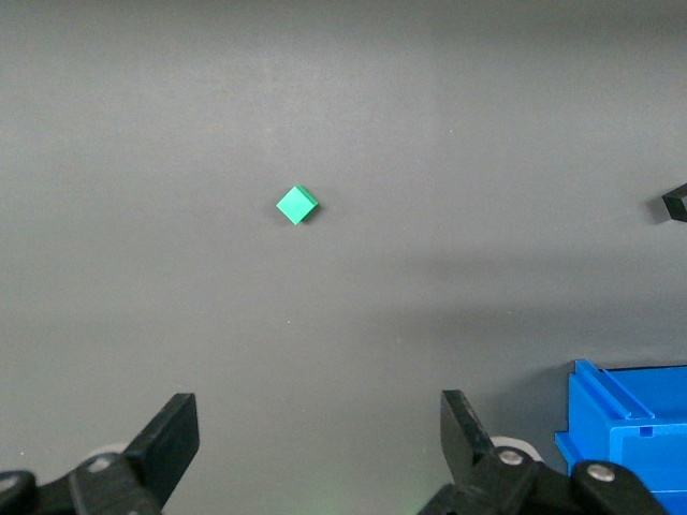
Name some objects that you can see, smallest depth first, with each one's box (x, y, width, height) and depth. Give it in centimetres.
- blue plastic bin: [556, 360, 131, 155], 44.6 cm
- green cube: [276, 186, 42, 38], 52.5 cm

